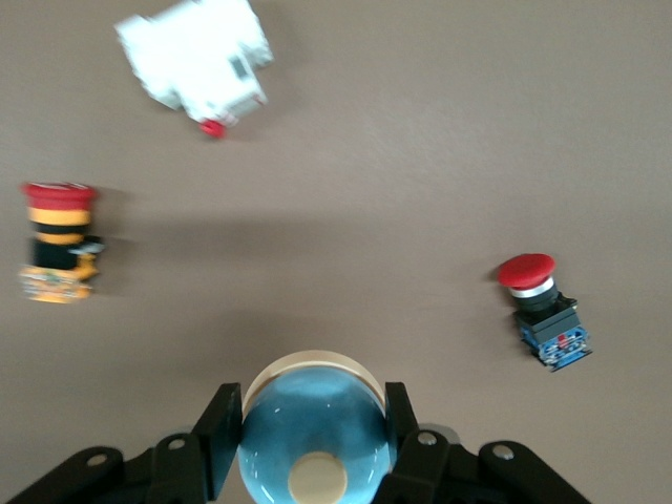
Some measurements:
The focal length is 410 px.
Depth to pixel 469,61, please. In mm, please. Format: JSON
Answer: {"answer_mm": 277}
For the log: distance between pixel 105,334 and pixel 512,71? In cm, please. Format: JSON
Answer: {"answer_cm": 35}
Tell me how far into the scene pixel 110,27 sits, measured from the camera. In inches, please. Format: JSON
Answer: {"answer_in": 10}
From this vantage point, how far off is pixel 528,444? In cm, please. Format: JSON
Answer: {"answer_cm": 32}
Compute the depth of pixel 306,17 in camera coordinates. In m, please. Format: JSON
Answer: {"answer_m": 0.27}
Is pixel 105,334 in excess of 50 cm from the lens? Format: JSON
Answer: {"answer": false}
